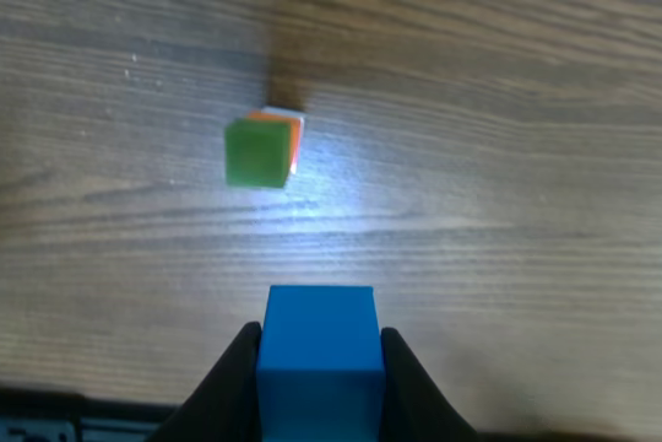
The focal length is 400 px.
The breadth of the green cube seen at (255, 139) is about 2.7 cm.
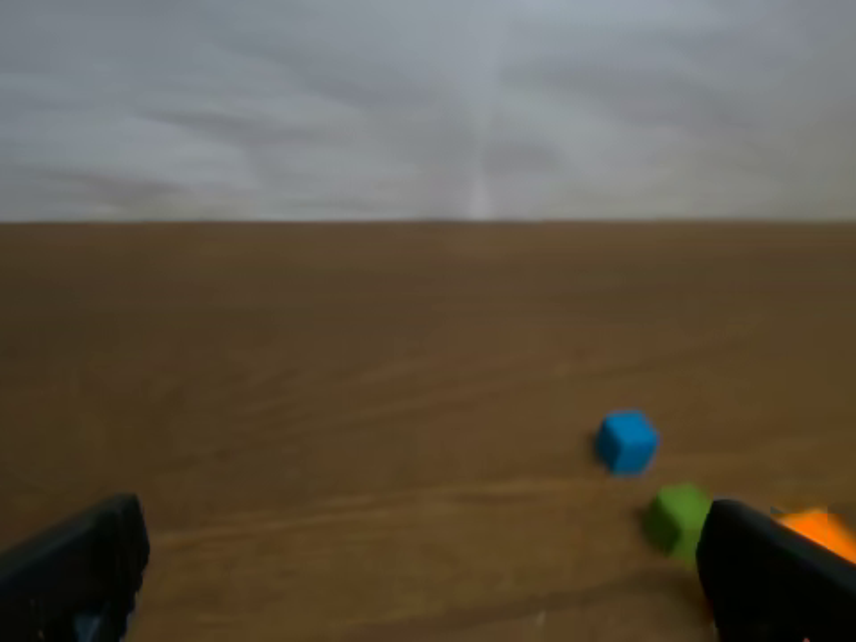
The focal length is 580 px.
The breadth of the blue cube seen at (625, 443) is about 3.6 cm.
